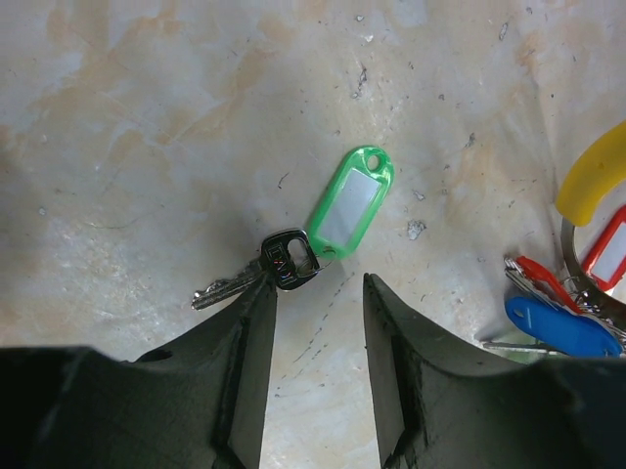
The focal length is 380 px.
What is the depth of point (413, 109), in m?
0.149
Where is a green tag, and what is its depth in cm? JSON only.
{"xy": [350, 202], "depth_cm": 15.4}
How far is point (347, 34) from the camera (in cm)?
13.5
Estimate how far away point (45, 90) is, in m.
0.119
